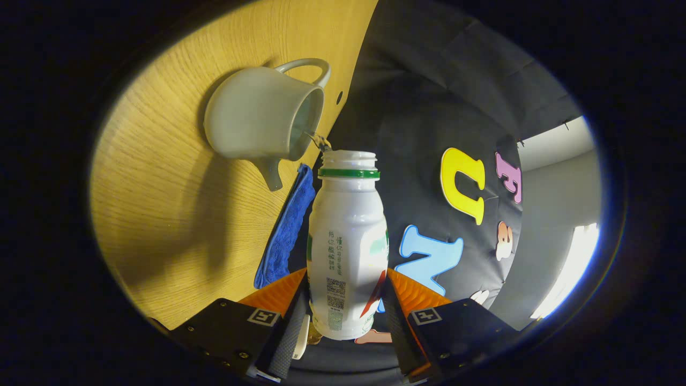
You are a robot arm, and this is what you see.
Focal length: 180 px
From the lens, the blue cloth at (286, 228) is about 35.8 cm away.
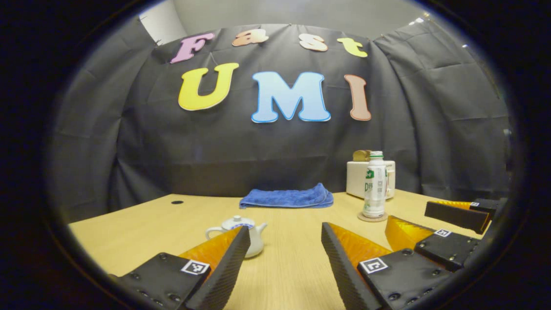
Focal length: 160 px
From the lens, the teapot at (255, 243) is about 24.1 cm away.
